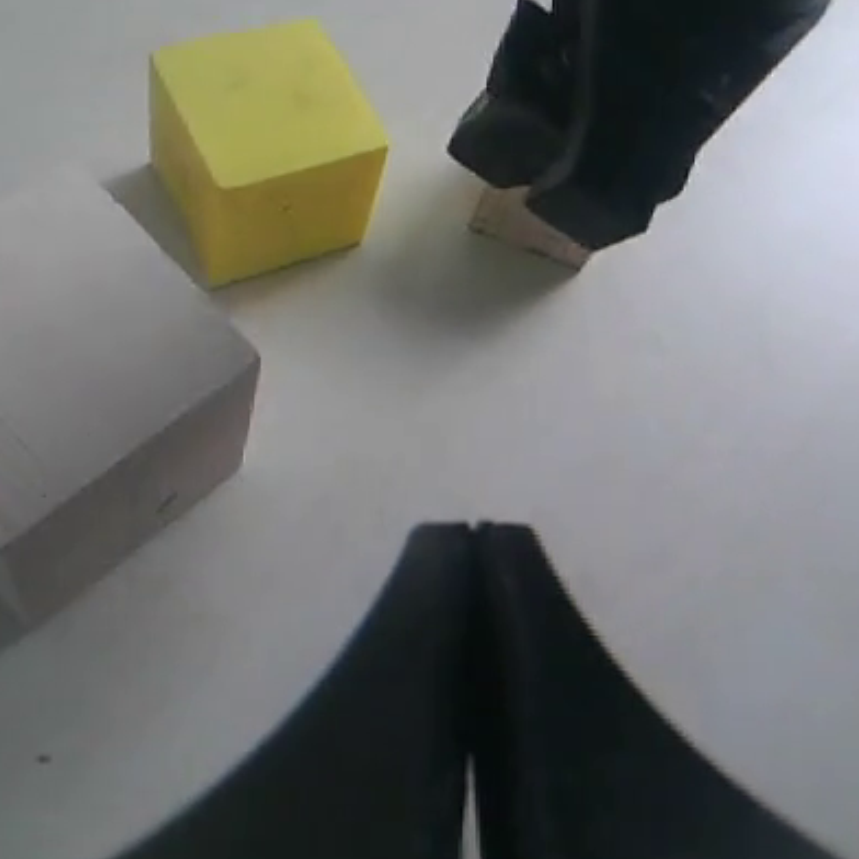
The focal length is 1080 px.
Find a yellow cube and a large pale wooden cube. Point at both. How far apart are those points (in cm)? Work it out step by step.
Yellow cube: at (264, 141), depth ≈ 34.5 cm
Large pale wooden cube: at (40, 380), depth ≈ 26.7 cm
Offset in the image plane ≈ 8.2 cm
Depth offset = 34.5 - 26.7 = 7.8 cm
Distance = sqrt(offset in the image plane^2 + depth offset^2) = sqrt(8.2^2 + 7.8^2) = 11.3 cm
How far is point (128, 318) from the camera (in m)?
0.28
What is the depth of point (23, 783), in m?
0.29
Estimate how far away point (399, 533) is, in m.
0.35
